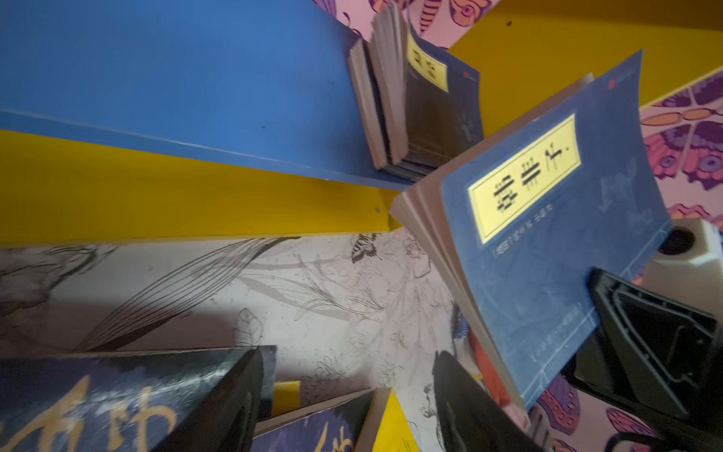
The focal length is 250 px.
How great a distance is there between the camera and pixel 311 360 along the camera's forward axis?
278 millimetres

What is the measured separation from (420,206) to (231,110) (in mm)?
123

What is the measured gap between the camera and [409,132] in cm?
21.5

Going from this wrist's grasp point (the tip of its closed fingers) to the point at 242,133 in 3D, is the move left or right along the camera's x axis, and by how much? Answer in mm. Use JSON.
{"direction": "left", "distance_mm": 63}

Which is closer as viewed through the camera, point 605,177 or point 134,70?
point 134,70

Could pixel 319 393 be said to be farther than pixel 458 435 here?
Yes

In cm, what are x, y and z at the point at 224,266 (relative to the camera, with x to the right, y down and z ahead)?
(-12.4, 4.3, 25.6)

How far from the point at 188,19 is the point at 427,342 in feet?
1.509

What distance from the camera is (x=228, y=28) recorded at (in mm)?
177

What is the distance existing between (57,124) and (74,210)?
13.0 centimetres

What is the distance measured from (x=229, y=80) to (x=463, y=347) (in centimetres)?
51.1

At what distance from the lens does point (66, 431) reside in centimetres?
12.7

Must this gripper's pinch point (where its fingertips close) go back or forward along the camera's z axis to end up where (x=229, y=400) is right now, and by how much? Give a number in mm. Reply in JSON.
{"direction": "back", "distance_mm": 25}

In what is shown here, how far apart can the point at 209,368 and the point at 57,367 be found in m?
0.075

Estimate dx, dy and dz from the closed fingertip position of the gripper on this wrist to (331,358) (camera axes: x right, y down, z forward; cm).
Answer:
(-1.8, 9.9, 20.0)

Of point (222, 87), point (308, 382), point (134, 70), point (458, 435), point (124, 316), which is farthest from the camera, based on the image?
point (308, 382)

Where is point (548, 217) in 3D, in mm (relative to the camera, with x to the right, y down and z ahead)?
(116, -2, 145)

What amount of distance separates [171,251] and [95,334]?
7.4 centimetres

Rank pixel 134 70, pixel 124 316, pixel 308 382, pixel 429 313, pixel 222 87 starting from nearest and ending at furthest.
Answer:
pixel 134 70 < pixel 222 87 < pixel 124 316 < pixel 308 382 < pixel 429 313

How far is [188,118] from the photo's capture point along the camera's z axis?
135mm

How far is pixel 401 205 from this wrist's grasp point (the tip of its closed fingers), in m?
0.076

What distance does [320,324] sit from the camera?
30.0 cm

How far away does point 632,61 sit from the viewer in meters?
0.179

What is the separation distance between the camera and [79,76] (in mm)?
110

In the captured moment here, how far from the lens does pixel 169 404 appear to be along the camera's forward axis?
15.7 cm

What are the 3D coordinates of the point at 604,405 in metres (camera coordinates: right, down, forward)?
(0.510, 0.342, 0.501)

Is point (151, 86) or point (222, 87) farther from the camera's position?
point (222, 87)
